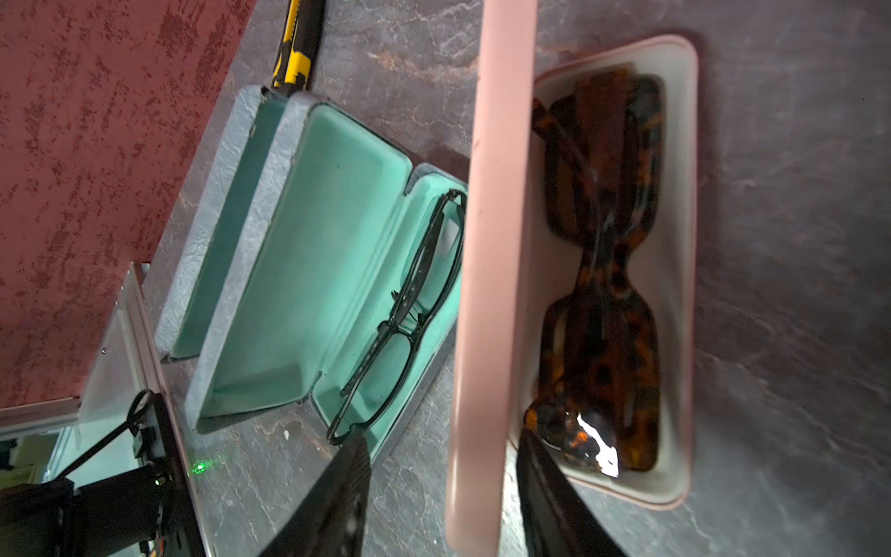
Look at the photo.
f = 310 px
- How far across, left or right, is the pink case at (x=496, y=314) from the jaws? In mm, please.
- Right: 14mm.
- Up-down offset from the TCP line to the pink case at (x=496, y=314), per the wrist camera? In mm, please.
- Up: 43mm.
- How far is the pink case at (x=496, y=314) beyond where the jaws currently end, along the gripper axis? In mm, please.
- 5mm.
